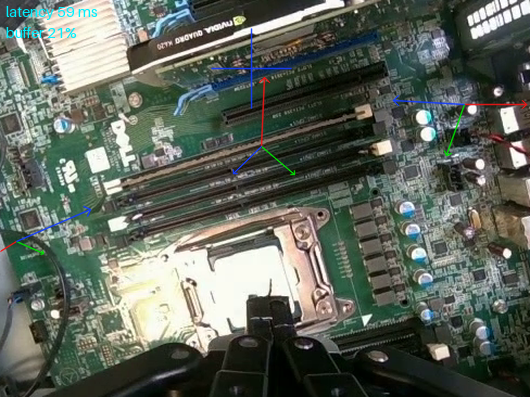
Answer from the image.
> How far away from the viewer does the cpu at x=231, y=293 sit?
About 24.5 cm
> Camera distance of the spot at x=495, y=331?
About 25.3 cm
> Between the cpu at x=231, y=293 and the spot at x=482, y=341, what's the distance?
About 14.3 cm
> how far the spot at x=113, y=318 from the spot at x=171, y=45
About 17.2 cm
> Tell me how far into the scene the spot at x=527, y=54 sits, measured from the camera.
About 21.2 cm
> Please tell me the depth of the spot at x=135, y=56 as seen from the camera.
About 16.9 cm
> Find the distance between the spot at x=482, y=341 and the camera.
About 25.0 cm
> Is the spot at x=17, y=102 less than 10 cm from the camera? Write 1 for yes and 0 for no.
0
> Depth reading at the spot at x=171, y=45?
About 16.4 cm
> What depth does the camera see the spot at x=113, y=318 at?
About 25.7 cm
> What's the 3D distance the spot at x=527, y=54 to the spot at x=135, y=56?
About 18.5 cm
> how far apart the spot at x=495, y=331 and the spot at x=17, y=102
About 30.5 cm
